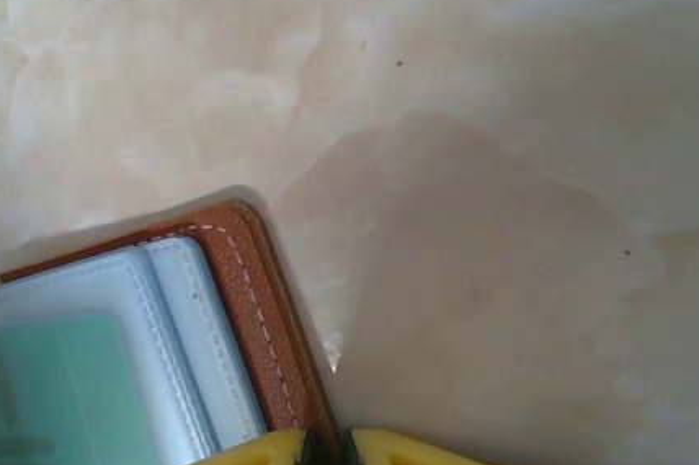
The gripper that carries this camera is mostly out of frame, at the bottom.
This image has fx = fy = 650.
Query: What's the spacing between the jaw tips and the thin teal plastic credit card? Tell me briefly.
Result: Roughly 2.2 in.
